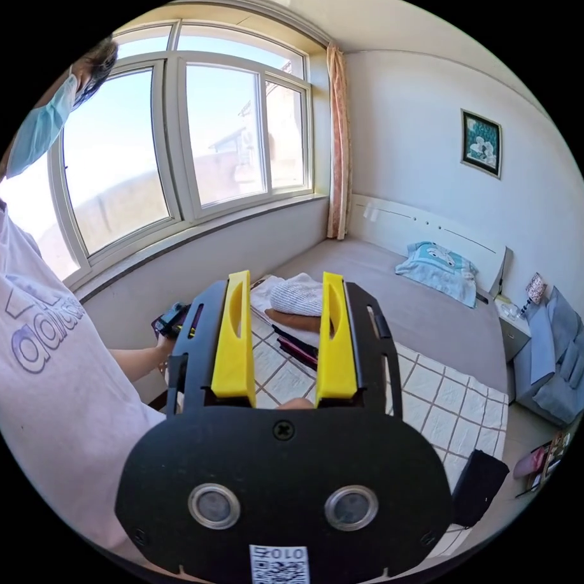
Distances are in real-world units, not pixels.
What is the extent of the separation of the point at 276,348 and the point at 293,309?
0.404 m

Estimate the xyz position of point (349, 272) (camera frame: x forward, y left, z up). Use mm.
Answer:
(1627, -541, 187)

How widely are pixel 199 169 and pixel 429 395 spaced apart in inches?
80.53

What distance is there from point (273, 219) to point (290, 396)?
4.322 feet

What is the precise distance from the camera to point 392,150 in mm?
1476

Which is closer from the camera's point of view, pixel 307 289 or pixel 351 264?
pixel 307 289

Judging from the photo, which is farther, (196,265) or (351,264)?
(351,264)

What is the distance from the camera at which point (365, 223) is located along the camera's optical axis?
6.988ft

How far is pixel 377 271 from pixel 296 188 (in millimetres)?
1274

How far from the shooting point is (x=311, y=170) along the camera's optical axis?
1.916 meters

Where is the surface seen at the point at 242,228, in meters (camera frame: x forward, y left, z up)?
(1.239, 0.360, 0.465)

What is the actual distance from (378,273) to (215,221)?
149.2 centimetres

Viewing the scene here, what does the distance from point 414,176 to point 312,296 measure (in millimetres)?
2045

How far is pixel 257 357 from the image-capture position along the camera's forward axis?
3.107 feet

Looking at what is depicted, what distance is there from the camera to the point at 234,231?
3.890 feet

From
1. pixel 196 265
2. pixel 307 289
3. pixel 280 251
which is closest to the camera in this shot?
pixel 307 289

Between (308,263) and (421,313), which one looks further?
(308,263)

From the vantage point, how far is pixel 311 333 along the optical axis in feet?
2.149

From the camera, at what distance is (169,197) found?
0.880 meters

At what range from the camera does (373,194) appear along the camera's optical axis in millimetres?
1904

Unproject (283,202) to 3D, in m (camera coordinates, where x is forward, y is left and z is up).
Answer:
(1.545, 0.081, 0.836)

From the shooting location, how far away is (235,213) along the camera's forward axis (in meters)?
1.254

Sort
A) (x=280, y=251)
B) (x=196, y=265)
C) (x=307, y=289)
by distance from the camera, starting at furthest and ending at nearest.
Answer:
(x=280, y=251) → (x=196, y=265) → (x=307, y=289)
